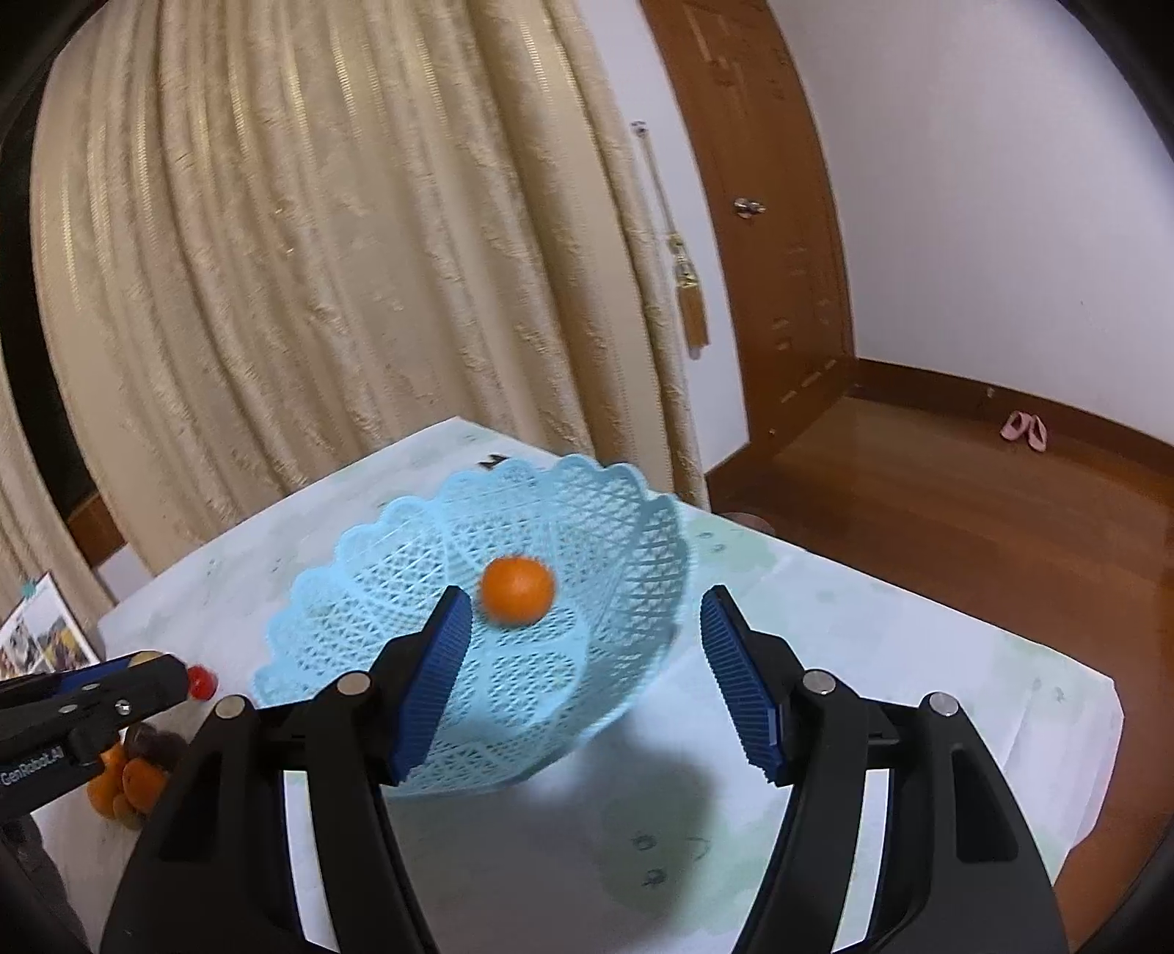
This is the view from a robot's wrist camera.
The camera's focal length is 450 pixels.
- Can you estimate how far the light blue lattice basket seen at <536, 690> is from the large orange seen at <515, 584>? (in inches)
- 2.0in
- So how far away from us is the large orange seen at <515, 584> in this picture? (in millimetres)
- 208mm
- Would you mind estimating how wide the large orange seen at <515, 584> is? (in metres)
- 0.037m
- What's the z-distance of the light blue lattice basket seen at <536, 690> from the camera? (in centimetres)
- 18.7cm
